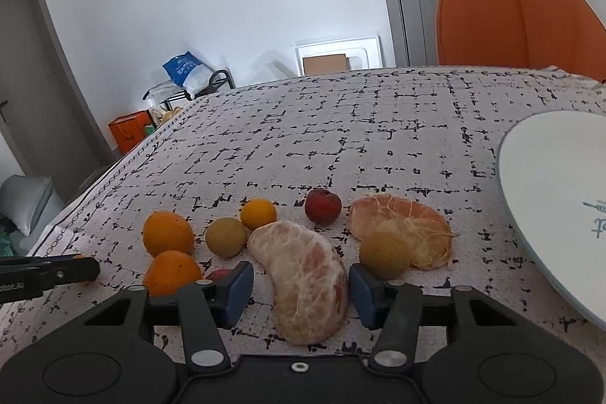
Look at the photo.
Suppose you set the small red fruit seen at column 322, row 203 and the peeled segment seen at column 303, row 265 one over the other. Which one could fully conceal the other beneath it, the peeled segment or the small red fruit seen at column 322, row 203? -> the peeled segment
Compared with the small red fruit seen at column 322, row 203, does the peeled segment have more room between it and the photo's top edge? -> yes
For the sentence 'the small red fruit seen at column 322, row 203 is ___ than the peeled segment', which word would give a correct statement, bigger or smaller? -> smaller
In pixel coordinates where y counts downward from the top row, which of the small red fruit seen at column 322, row 203 or the peeled segment has the smaller y value? -> the small red fruit
